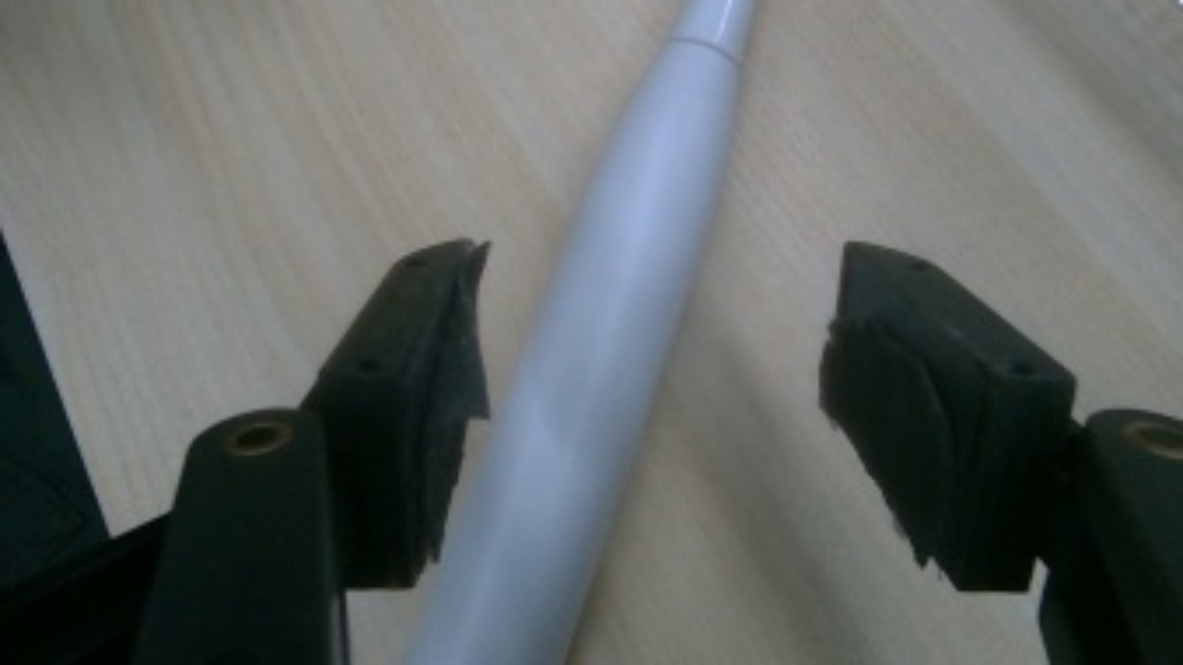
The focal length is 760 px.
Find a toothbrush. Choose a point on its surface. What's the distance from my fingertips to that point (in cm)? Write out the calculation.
Where the fingertips would meet: at (646, 289), depth: about 11.2 cm
Toothbrush: at (530, 533), depth: about 12.5 cm
Forward = object depth - fingertip depth = 12.5 - 11.2 = 1.3 cm
Right of the fingertips: about -1.8 cm
Down from the fingertips: about 4.1 cm
Total distance = sqrt(forward^2 + right^2 + down^2) = sqrt(1.3^2 + (-1.8)^2 + 4.1^2) = 4.7 cm
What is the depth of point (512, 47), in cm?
17.0
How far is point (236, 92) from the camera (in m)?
0.176
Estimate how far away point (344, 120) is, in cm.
17.0
